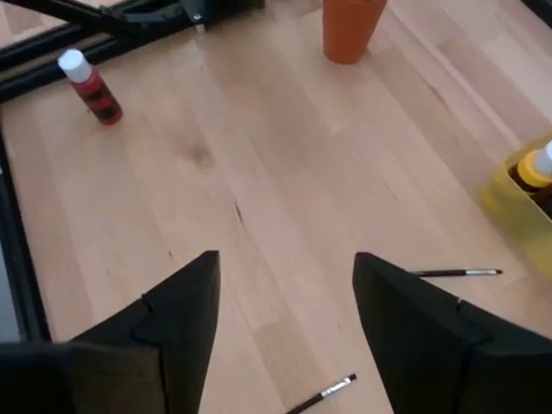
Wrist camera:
Operator: From where the camera stands, is the point at (474, 225) or the point at (521, 69) closer?
a. the point at (521, 69)
b. the point at (474, 225)
Robot: b.
Operator: How much distance lies between the point at (521, 69) and the point at (211, 60), point to point?
a. 15.8 inches
b. 9.9 inches
Robot: a.
Operator: Along the viewing direction, how far away is the point at (166, 182)?
a. 33.0 inches
b. 17.2 inches
Robot: b.
Operator: Who's farther from the camera here, the point at (211, 60) or the point at (234, 185)?
a. the point at (234, 185)
b. the point at (211, 60)
Robot: b.
Operator: From the camera, how far is the point at (53, 46)?
a. 68.6 inches
b. 19.7 inches
c. 128.0 inches
d. 36.7 inches
Robot: b.
Operator: the depth at the point at (300, 64)?
a. 30.2 inches
b. 19.5 inches
Robot: b.
Operator: what's the real distance the point at (166, 182) to the point at (234, 185)
a. 3.2 inches
b. 1.8 inches
Robot: a.
